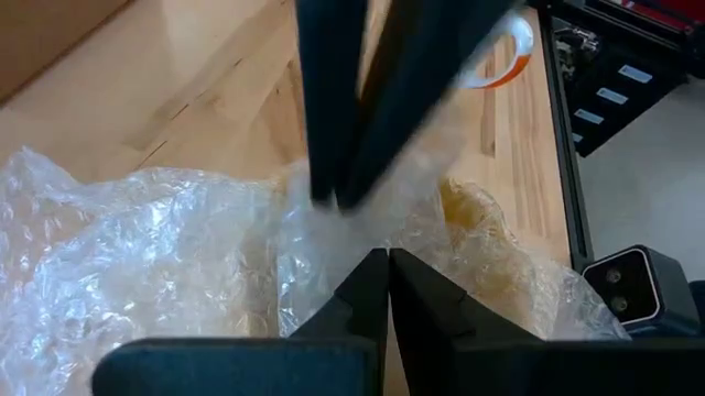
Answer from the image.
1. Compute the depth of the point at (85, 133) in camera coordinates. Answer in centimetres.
21.9
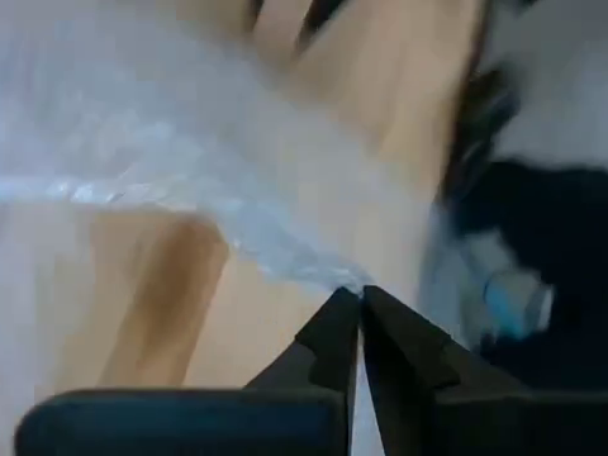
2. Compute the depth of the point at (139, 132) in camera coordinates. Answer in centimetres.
29.1
